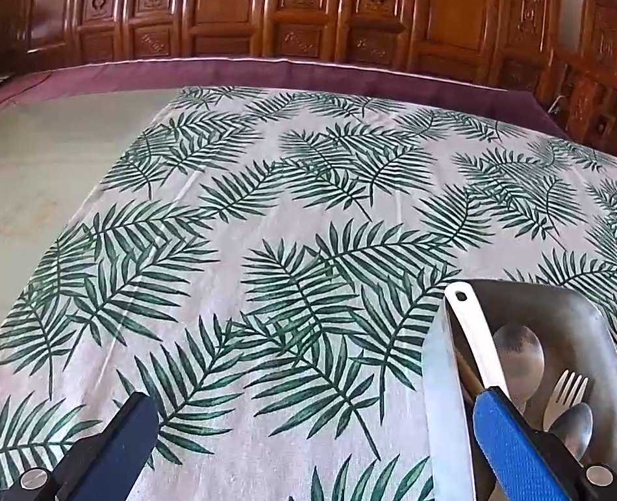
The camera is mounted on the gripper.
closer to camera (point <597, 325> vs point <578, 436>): point <578, 436>
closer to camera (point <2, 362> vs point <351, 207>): point <2, 362>
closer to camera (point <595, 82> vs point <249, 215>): point <249, 215>
